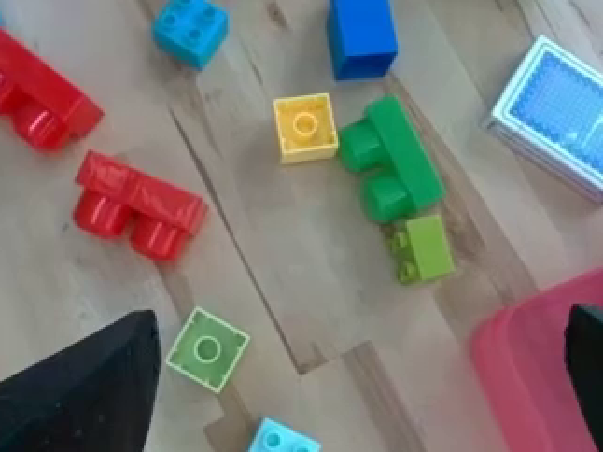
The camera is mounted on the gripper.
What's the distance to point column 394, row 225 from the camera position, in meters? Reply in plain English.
The camera's distance to point column 394, row 225 comes out to 0.345 metres.
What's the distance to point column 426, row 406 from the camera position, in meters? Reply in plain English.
The camera's distance to point column 426, row 406 comes out to 0.330 metres.
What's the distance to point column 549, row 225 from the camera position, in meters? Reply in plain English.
The camera's distance to point column 549, row 225 comes out to 0.361 metres.
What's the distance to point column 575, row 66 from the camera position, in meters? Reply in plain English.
The camera's distance to point column 575, row 66 comes out to 0.366 metres.
